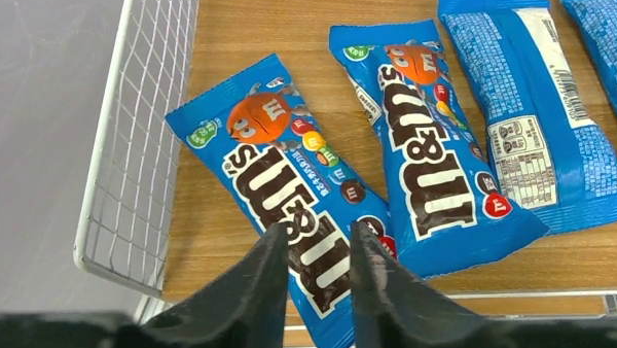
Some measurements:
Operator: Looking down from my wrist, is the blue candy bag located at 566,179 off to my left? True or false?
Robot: False
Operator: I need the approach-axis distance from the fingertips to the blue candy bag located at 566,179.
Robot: 4.3 cm forward.
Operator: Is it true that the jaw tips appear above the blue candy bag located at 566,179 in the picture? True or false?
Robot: False.
